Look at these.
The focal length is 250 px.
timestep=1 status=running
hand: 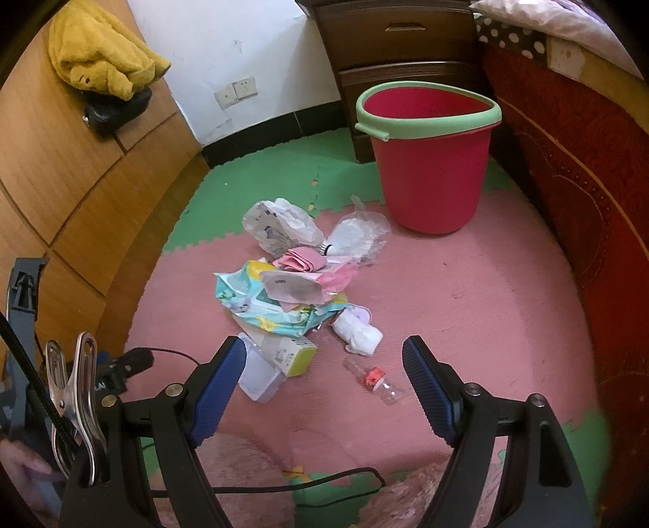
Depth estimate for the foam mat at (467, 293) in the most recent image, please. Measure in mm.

About 379 mm from the camera.

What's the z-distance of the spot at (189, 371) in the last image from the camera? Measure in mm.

Roughly 439 mm from the viewpoint.

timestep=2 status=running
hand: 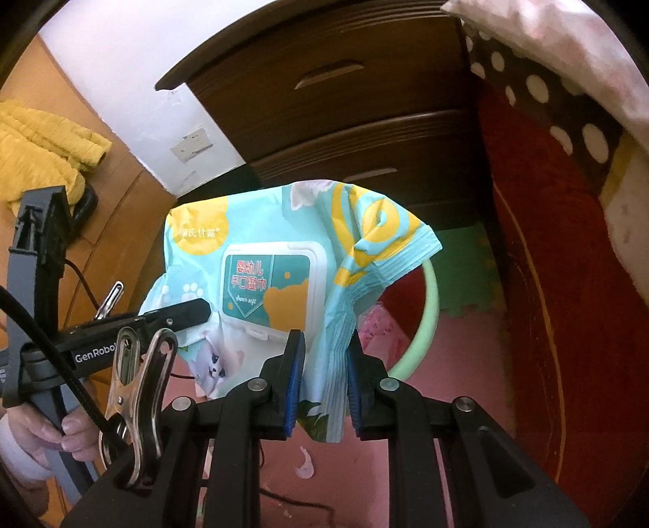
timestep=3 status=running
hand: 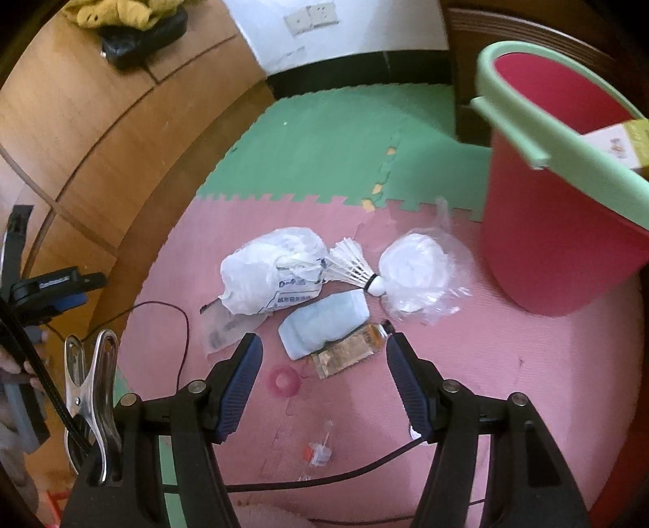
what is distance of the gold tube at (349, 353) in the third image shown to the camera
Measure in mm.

Estimated at 308 mm.

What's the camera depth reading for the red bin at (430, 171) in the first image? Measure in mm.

Close to 323 mm.

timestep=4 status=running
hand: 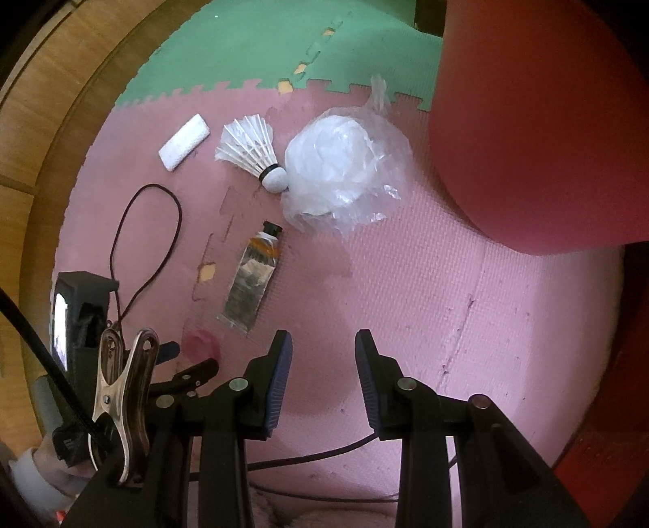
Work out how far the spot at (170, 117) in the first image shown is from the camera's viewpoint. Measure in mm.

It's roughly 728 mm from the lens.

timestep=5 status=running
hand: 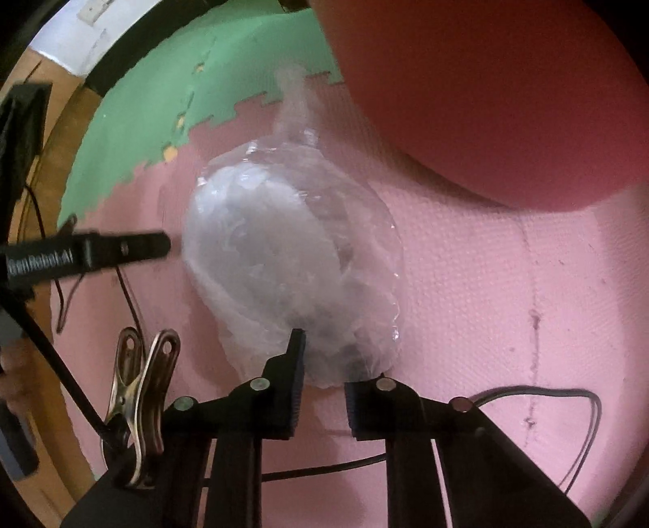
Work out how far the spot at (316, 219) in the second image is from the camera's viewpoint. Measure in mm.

Its depth is about 143 mm.

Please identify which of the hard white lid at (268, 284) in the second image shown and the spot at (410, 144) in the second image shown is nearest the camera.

The hard white lid at (268, 284) in the second image shown is closer to the camera.

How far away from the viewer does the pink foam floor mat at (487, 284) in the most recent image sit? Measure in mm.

Around 120 mm.

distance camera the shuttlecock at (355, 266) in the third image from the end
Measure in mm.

Maybe 324 mm.

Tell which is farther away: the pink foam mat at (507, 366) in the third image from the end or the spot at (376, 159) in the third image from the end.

The spot at (376, 159) in the third image from the end is the more distant one.

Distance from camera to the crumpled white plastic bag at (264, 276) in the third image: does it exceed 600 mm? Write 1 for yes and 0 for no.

0

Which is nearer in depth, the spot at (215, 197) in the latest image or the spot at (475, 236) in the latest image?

It's the spot at (475, 236) in the latest image.

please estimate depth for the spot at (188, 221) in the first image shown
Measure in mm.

That's 795 mm.

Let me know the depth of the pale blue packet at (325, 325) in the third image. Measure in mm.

321 mm from the camera.

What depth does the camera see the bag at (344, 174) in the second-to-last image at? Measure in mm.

Close to 203 mm.

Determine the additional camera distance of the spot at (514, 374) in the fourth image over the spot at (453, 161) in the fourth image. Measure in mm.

Around 28 mm, I think.

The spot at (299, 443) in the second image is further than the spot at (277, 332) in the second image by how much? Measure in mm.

Around 260 mm, I think.

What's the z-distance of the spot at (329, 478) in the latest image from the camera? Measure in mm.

Estimated at 131 mm.

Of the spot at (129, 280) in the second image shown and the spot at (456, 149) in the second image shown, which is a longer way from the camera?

the spot at (129, 280) in the second image shown

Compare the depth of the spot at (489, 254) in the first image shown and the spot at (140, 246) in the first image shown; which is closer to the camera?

Closer: the spot at (489, 254) in the first image shown

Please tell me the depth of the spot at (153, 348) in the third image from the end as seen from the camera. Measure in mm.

Roughly 447 mm from the viewpoint.

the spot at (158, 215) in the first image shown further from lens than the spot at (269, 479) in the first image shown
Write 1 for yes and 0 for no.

1

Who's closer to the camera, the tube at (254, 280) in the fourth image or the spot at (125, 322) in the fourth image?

The nearer one is the tube at (254, 280) in the fourth image.

